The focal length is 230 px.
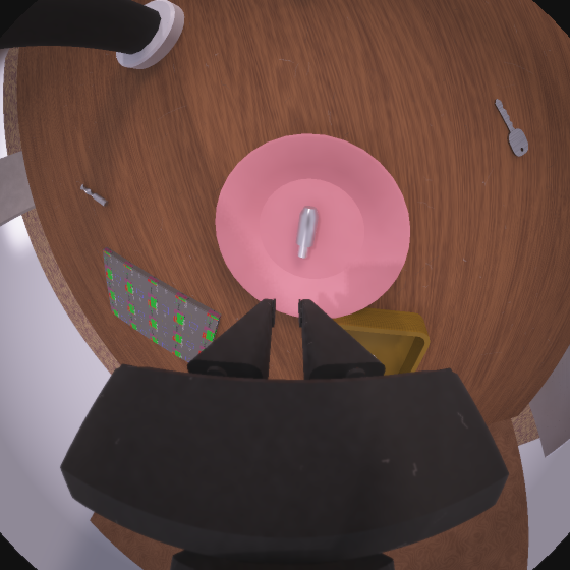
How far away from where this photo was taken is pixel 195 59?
0.458 ft

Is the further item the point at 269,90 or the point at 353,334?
the point at 353,334

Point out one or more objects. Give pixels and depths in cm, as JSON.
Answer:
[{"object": "plug", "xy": [306, 230], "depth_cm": 19.4}, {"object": "plate", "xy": [344, 232], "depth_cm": 20.3}, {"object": "book", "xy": [158, 308], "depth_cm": 32.3}]

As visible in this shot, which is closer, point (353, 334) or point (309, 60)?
point (309, 60)

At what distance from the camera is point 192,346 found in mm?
350

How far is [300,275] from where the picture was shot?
238 millimetres

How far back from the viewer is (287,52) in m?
0.128

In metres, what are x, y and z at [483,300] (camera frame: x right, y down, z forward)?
(0.226, 0.018, 0.199)

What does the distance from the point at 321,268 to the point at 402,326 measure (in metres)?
0.103

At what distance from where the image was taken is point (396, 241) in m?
0.181

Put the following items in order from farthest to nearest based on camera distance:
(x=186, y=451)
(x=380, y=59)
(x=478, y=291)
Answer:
(x=478, y=291), (x=380, y=59), (x=186, y=451)

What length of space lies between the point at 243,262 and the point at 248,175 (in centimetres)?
8.6

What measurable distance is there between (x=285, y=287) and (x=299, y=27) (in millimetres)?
256

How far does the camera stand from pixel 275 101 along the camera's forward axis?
15.7 centimetres

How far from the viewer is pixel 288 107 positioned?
6.21 inches

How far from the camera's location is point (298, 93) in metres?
0.149

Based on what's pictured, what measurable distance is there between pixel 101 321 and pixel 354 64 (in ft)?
2.118

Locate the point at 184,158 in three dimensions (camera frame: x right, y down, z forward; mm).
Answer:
(-102, -129, 201)
